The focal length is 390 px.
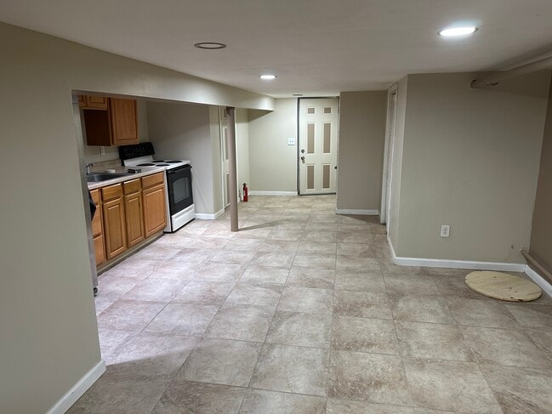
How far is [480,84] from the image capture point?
3501mm

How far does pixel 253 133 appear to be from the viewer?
8100 mm

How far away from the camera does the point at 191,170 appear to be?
6.00 meters

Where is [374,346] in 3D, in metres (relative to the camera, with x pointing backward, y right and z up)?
(-2.71, 0.69, -0.98)

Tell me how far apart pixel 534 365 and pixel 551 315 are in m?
0.85

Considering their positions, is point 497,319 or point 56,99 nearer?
point 56,99

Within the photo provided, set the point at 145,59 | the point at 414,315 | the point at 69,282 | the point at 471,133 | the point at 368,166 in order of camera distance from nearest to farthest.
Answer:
1. the point at 69,282
2. the point at 145,59
3. the point at 414,315
4. the point at 471,133
5. the point at 368,166

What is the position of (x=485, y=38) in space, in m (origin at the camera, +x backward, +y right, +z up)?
(-2.10, 1.14, 0.92)

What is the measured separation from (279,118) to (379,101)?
245 cm

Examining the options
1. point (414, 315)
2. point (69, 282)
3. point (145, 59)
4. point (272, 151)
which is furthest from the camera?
point (272, 151)

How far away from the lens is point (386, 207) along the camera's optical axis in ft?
18.7

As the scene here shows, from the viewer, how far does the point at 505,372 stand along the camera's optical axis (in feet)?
7.91

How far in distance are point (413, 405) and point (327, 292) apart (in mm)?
1499

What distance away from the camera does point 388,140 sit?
559cm

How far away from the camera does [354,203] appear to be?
255 inches

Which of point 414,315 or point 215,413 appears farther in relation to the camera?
point 414,315

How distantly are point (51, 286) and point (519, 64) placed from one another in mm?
3653

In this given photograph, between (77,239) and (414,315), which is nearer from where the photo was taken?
(77,239)

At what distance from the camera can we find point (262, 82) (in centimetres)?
444

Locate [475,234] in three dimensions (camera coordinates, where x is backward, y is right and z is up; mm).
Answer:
(-4029, 2075, -284)

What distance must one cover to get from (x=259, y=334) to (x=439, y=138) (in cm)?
260

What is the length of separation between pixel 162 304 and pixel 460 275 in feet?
9.56

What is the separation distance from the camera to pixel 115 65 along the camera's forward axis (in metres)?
2.38
